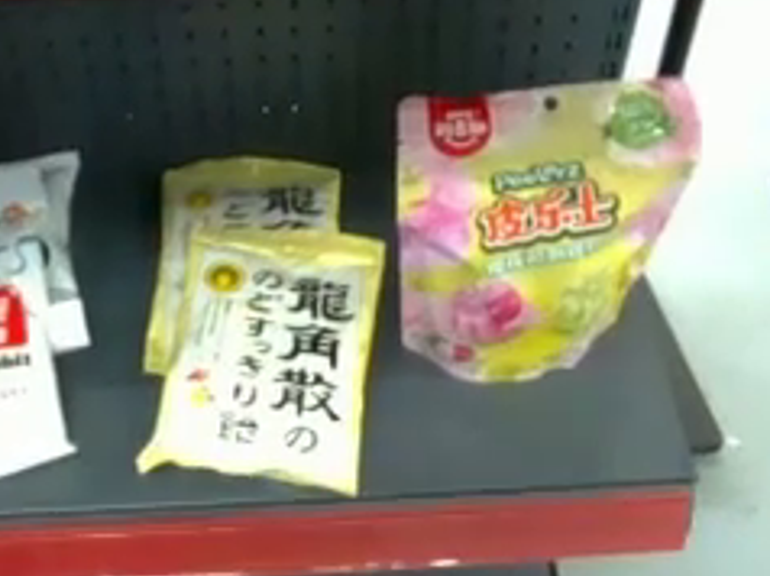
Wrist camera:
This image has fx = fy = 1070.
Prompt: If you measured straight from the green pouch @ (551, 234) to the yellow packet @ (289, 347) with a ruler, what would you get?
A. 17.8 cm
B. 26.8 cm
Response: A. 17.8 cm

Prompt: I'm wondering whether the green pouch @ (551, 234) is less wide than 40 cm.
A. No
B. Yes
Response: B. Yes

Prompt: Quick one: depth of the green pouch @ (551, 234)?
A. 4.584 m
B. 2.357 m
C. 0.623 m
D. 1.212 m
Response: C. 0.623 m

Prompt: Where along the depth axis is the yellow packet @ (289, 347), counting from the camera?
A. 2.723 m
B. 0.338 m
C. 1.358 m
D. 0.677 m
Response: D. 0.677 m

